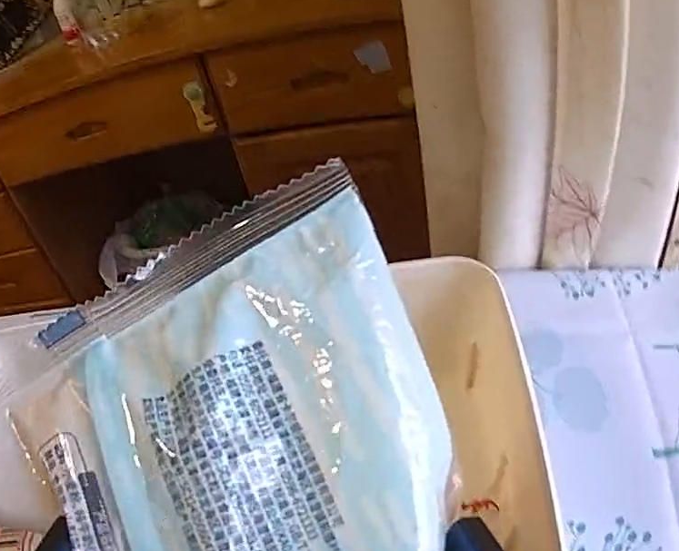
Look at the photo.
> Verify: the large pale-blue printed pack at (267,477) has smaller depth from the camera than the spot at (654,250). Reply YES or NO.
YES
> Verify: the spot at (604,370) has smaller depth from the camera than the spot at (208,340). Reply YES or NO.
NO
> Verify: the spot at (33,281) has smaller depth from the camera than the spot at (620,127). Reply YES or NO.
NO
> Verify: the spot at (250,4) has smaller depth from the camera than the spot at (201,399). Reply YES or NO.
NO
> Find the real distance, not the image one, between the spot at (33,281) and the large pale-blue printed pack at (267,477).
48.7 inches
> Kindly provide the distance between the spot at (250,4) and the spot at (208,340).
37.2 inches
